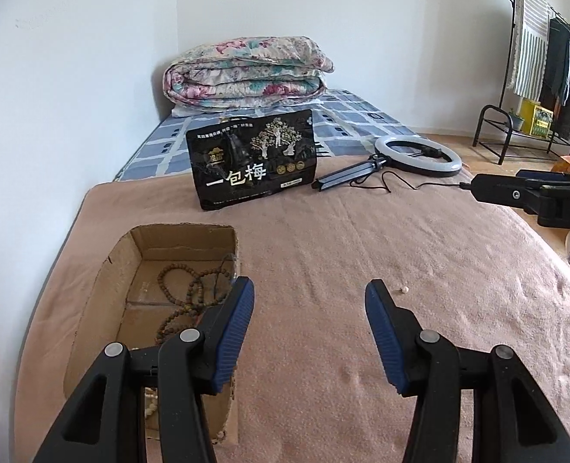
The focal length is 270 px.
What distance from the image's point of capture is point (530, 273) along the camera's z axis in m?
0.312

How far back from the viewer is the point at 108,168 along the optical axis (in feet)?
1.986

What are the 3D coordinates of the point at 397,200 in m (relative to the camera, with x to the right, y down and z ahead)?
(0.218, -0.058, 0.487)

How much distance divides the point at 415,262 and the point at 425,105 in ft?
5.835

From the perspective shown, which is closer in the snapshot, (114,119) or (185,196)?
(185,196)

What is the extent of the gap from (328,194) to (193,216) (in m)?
0.257

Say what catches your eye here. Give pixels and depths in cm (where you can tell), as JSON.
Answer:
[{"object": "clothes rack", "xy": [541, 73]}, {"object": "black snack bag", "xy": [255, 160], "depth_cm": 46.5}, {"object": "open cardboard box", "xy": [185, 242], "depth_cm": 35.2}]

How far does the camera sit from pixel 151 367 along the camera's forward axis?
72 millimetres

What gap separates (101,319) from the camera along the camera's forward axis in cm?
24.8

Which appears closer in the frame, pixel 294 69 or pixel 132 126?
pixel 132 126

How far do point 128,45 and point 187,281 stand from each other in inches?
32.78

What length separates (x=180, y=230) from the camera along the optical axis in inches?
13.42

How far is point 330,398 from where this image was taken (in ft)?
0.739

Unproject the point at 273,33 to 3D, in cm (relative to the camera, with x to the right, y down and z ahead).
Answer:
(-9.2, -111.9, 122.1)

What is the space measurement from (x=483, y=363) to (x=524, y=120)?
7.543 feet

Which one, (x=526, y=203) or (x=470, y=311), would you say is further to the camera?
(x=470, y=311)

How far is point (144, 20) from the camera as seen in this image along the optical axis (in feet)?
2.249

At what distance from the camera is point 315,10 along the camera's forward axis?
1147mm
